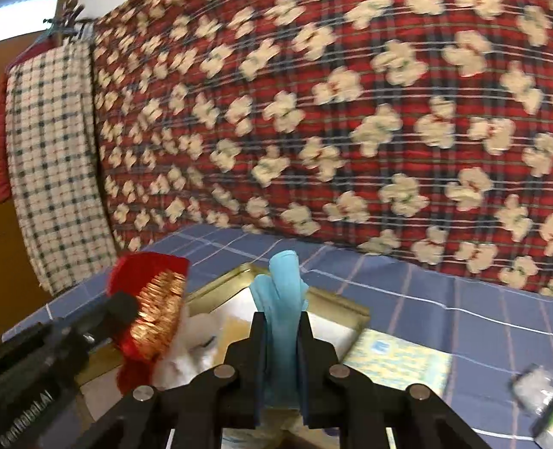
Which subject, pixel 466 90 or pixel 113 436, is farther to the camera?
pixel 466 90

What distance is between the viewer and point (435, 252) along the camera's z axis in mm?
392

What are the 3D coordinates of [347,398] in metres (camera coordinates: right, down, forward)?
(0.020, 0.049, 0.061)

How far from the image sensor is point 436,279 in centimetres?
36.9

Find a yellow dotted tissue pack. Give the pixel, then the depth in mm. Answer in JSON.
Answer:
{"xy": [403, 360], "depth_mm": 181}

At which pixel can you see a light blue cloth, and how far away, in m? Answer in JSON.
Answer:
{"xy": [281, 289], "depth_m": 0.114}

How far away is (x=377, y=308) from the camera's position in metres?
0.33

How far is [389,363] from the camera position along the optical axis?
0.18 m

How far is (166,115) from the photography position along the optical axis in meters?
0.58

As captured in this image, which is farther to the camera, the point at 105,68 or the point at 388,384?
the point at 105,68

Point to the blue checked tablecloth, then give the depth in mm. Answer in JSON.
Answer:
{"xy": [467, 308], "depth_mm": 292}

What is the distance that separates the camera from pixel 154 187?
76.0cm

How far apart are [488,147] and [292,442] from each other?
42.6 cm

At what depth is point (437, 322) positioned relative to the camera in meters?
0.28

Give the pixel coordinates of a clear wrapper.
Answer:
(532, 385)

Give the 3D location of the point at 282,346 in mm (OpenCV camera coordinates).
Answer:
(3, 50, 99)

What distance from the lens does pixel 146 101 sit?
599mm

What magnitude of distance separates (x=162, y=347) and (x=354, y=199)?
0.37m

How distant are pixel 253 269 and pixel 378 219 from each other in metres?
0.22

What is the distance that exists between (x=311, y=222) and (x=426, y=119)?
279 millimetres

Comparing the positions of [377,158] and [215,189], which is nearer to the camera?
[377,158]
